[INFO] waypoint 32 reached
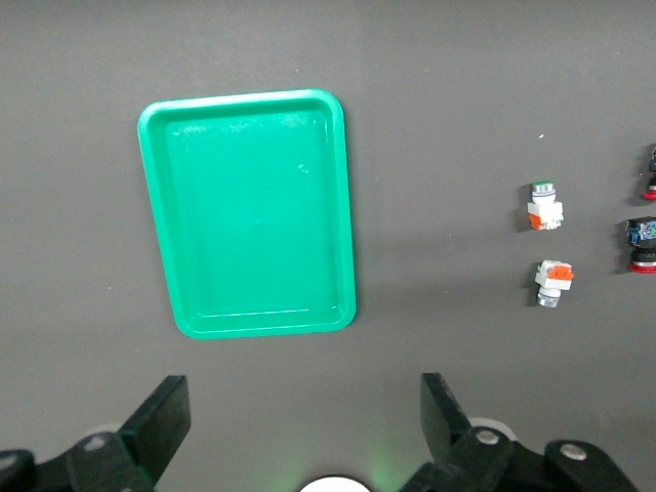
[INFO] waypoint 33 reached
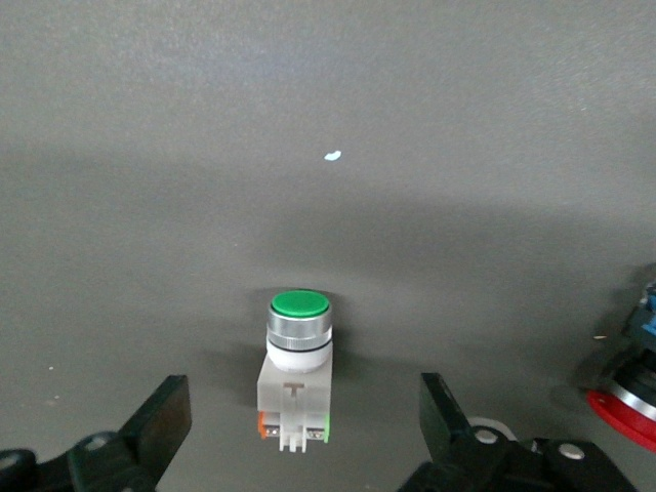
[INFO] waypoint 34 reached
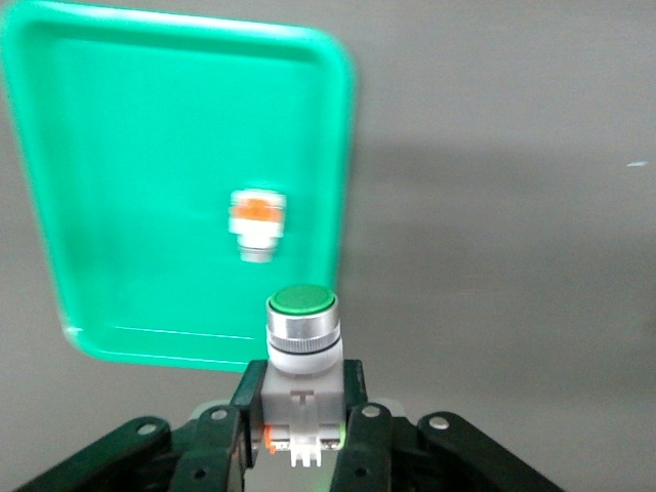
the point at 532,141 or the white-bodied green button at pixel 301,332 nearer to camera The white-bodied green button at pixel 301,332 is nearer the lens.
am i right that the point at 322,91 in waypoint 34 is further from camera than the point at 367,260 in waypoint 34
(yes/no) No
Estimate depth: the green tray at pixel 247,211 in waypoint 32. Depth: 0.559 meters.
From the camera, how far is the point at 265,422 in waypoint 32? Estimated at 0.656 meters.
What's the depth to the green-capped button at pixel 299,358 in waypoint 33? Looks like 0.162 meters.
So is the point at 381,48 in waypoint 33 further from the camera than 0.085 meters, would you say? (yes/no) Yes
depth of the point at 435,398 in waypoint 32 Approximately 0.129 meters.
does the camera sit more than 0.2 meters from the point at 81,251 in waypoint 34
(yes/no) Yes
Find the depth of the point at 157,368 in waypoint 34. Somewhere near 0.464 meters.
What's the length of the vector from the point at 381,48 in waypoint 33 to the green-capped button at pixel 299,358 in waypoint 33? My estimate is 0.128 meters.
